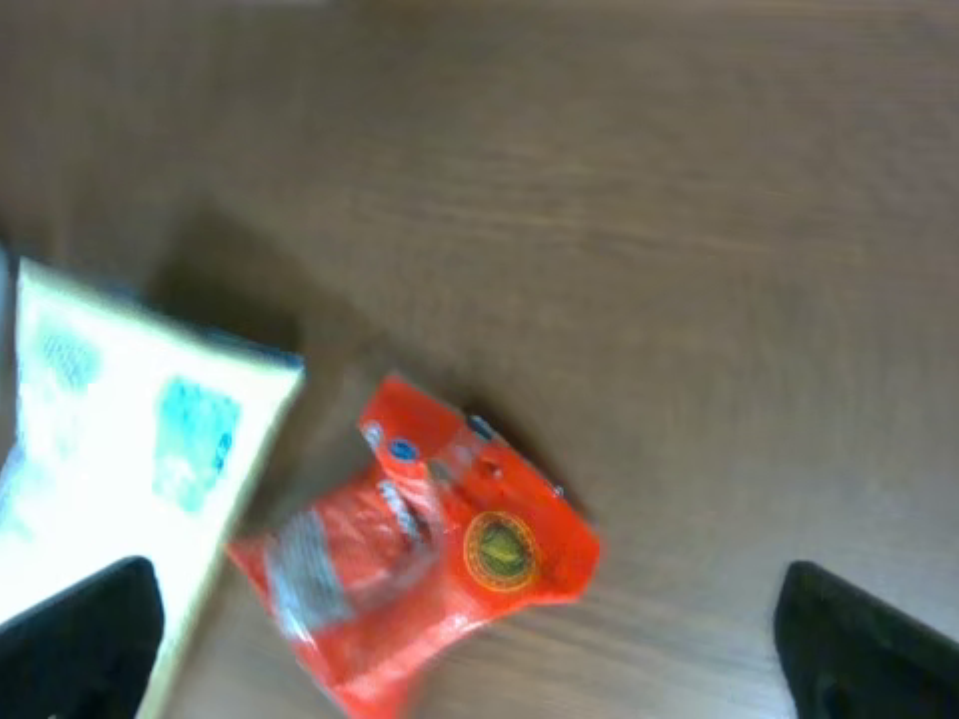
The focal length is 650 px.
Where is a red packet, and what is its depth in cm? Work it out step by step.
Pixel: (446, 542)
Opposite edges: (310, 672), (516, 452)
Size in the image = √((516 − 310)² + (672 − 452)²) = 301 px
Actual size ≈ 11.8 cm
Distance from the camera = focal length × actual size / size in the image = 650 × 11.8 / 301 = 25.5 cm
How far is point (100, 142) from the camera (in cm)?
34.1
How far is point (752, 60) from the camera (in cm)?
26.1
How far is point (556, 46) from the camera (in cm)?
28.1
